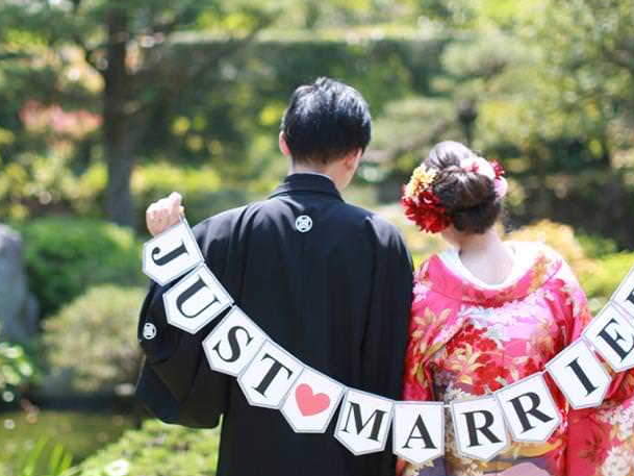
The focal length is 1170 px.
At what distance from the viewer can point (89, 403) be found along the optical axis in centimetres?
951

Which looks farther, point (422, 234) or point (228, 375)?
point (422, 234)

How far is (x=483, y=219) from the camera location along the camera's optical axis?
8.77ft

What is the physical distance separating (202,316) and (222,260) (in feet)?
0.51

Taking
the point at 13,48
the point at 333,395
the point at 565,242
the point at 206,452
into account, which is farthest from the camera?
the point at 13,48

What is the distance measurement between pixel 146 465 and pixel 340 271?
2398 mm

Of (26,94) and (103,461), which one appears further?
(26,94)

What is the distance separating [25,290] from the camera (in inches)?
399

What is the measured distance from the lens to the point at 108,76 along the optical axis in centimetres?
1268

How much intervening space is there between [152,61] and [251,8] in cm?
134

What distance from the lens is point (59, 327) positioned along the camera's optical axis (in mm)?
9217

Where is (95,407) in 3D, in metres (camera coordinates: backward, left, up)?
(-9.43, 1.80, -1.38)

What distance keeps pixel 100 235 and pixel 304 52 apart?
567 cm

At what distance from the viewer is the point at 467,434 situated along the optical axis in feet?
8.42

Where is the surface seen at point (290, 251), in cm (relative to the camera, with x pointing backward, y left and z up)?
(-259, 6, -3)

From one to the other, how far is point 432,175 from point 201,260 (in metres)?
0.56

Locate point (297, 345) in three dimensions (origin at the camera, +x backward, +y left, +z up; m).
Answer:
(-2.59, 0.04, -0.24)

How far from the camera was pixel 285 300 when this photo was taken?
260cm

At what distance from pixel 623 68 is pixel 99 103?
569cm

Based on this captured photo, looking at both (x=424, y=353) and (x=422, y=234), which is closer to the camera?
(x=424, y=353)

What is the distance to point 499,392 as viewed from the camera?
8.39ft

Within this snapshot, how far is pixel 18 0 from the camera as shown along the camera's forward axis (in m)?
12.7

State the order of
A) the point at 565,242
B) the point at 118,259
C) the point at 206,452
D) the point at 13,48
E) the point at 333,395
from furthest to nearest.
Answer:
the point at 13,48
the point at 118,259
the point at 565,242
the point at 206,452
the point at 333,395
